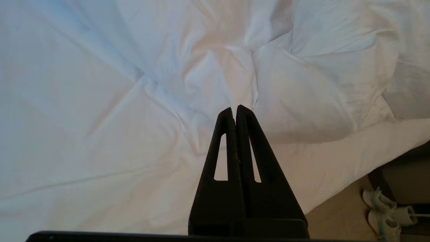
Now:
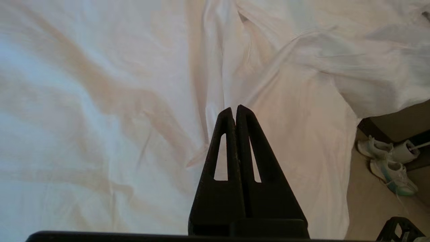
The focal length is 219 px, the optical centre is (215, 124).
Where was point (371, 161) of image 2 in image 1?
[371, 211]
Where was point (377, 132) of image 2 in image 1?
[386, 188]
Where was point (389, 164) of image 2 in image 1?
[387, 220]
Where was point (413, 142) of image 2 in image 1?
[415, 210]
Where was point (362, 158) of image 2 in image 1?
[363, 205]
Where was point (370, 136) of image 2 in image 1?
[378, 188]
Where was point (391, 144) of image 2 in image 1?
[395, 202]
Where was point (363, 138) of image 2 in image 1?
[370, 188]
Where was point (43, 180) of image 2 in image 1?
[213, 80]
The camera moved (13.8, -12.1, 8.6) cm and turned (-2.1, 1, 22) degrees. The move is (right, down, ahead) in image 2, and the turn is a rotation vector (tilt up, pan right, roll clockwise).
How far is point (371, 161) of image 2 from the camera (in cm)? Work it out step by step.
Match in image 1: (371, 211)
Lens distortion: small
Corrected for the turn = (371, 211) rotated by (2.1, -1, -22) degrees = (383, 139)
Parallax in y = 139 − 161 = -22 px
Pixels from centre = 139 − 124 = 15 px
Depth = (focal length × move down − pixels from centre × move ahead) / parallax = (219 × (-12.1) − 15 × 8.6) / (-22) = (-2649.9 − 129) / (-22) = -2778.9 / (-22) = 126.3 cm
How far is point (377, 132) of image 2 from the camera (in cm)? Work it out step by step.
Match in image 1: (386, 188)
Lens distortion: small
Corrected for the turn = (386, 188) rotated by (2.1, -1, -22) degrees = (389, 112)
Parallax in y = 112 − 132 = -20 px
Pixels from centre = 112 − 124 = -12 px
Depth = (focal length × move down − pixels from centre × move ahead) / parallax = (219 × (-12.1) − (-12) × 8.6) / (-20) = (-2649.9 − (-103.2)) / (-20) = -2546.7 / (-20) = 127.3 cm
